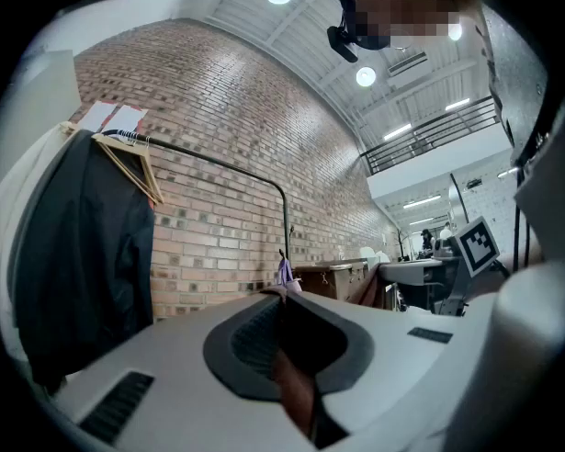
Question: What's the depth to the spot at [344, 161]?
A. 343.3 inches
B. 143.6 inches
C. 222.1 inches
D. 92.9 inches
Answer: D.

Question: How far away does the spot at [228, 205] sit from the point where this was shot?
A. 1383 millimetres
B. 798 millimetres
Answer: B.

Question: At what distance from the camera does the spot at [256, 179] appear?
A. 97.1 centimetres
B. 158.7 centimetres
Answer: A.

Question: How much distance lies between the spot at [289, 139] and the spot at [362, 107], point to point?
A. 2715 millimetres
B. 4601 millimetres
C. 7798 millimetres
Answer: B.

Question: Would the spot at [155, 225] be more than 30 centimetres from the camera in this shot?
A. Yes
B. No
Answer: A.

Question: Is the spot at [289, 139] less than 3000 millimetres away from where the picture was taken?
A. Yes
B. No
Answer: A.

